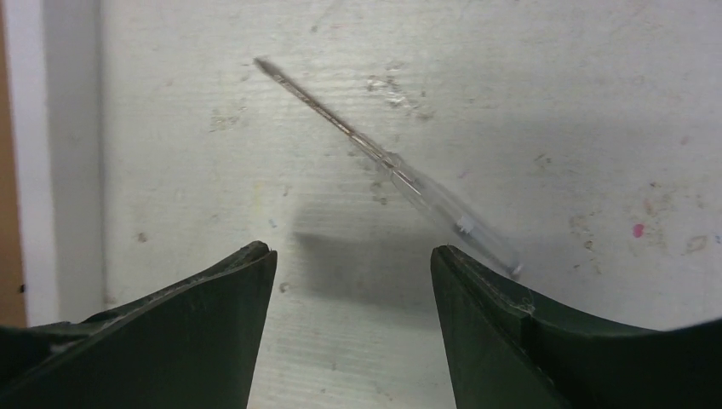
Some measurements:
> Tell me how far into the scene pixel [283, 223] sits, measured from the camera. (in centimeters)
About 16.8 centimetres
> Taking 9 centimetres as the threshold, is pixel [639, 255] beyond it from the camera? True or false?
True
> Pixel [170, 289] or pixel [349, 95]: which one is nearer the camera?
Pixel [170, 289]
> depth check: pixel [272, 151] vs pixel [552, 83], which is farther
Pixel [272, 151]
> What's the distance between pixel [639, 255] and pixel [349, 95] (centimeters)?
About 13.0 centimetres
